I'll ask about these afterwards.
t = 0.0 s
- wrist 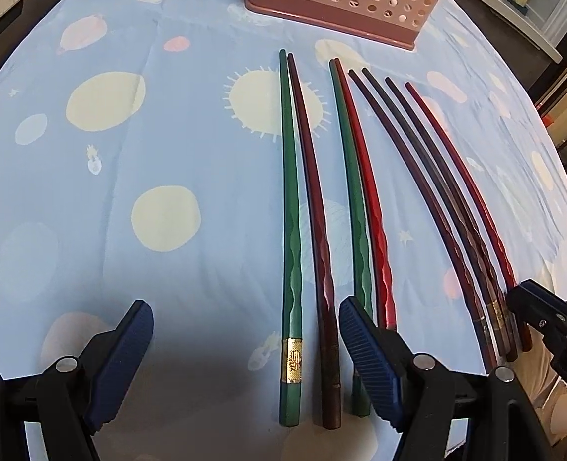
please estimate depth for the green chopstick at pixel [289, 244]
0.145 metres.
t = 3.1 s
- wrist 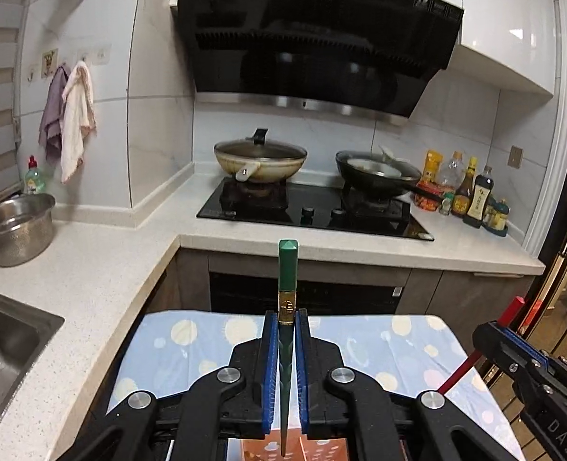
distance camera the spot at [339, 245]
0.775 metres.
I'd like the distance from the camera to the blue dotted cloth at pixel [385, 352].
0.512 metres.
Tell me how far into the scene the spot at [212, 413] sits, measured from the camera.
0.059 metres.
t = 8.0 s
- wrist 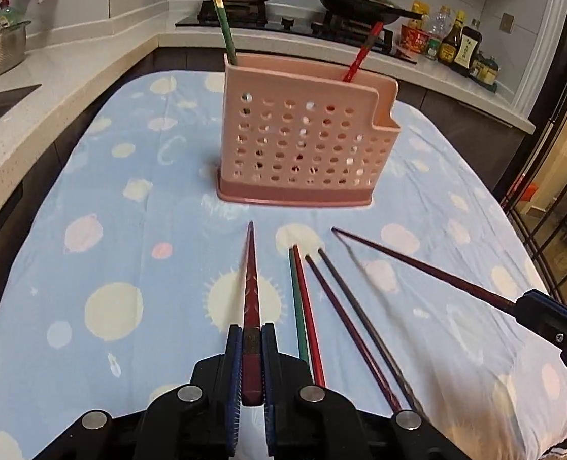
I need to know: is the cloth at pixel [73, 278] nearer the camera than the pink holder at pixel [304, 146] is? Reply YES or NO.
YES.
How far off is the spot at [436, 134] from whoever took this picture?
0.606 metres.
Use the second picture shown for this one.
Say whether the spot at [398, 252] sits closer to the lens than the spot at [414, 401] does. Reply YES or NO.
NO.
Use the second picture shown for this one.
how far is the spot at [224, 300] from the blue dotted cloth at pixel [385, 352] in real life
0.515 metres.
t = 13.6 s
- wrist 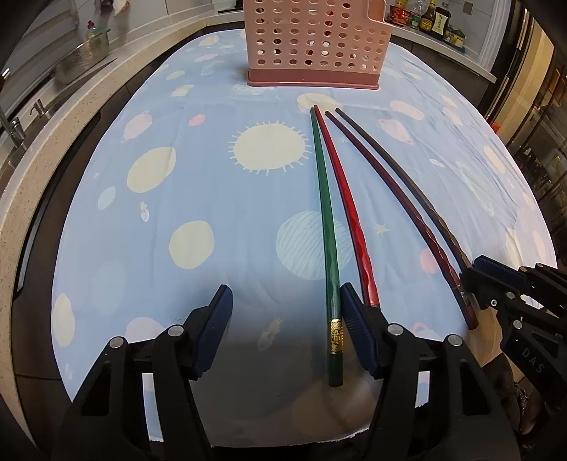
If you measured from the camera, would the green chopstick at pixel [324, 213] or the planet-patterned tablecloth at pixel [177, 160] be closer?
The green chopstick.
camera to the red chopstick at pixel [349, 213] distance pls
0.143 metres.
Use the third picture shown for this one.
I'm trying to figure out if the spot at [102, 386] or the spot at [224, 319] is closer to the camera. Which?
The spot at [102, 386].
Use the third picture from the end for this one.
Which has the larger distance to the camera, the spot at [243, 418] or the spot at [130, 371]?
The spot at [130, 371].
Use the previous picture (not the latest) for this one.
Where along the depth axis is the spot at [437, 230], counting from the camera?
0.365 metres.
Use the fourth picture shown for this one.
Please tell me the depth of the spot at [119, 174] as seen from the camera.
0.163 metres.
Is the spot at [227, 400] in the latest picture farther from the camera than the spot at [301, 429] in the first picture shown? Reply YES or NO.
NO.
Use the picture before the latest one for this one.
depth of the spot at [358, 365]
0.229 metres.
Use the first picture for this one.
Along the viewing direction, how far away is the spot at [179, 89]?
0.167 metres.
